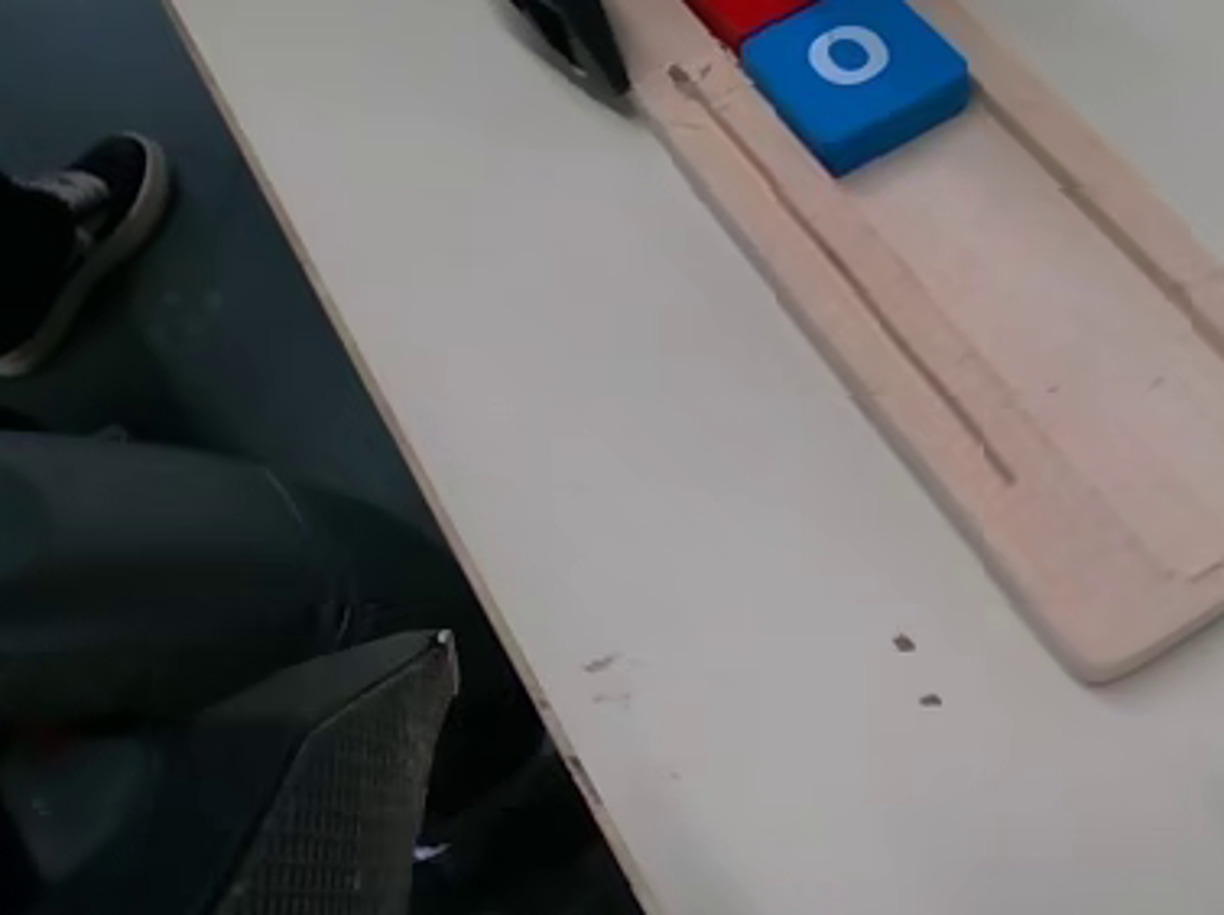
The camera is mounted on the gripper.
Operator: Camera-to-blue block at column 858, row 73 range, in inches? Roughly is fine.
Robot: 9 in
